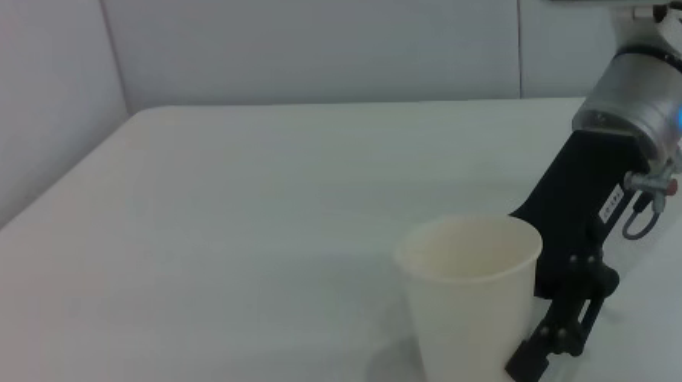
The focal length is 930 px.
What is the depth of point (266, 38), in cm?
87.5
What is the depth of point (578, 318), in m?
0.470
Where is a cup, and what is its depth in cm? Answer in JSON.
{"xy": [465, 309], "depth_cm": 42.9}
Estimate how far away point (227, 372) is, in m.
0.513
